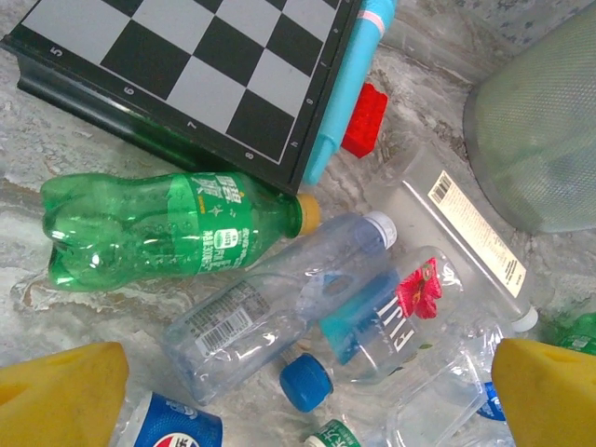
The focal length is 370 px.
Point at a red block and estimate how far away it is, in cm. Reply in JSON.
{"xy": [363, 119], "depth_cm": 32.3}
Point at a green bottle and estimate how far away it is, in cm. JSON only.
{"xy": [149, 228], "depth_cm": 18.2}
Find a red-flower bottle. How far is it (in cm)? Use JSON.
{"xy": [400, 312], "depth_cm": 25.7}
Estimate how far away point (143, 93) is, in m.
0.214
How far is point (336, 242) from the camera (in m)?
0.249
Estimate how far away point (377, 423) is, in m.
0.286
